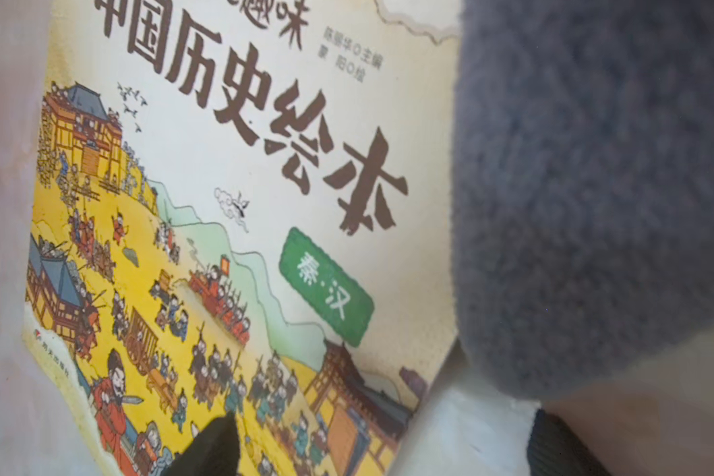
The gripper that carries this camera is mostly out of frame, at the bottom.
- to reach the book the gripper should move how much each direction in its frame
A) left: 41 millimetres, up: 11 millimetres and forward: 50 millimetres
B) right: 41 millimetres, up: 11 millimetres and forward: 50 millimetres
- A
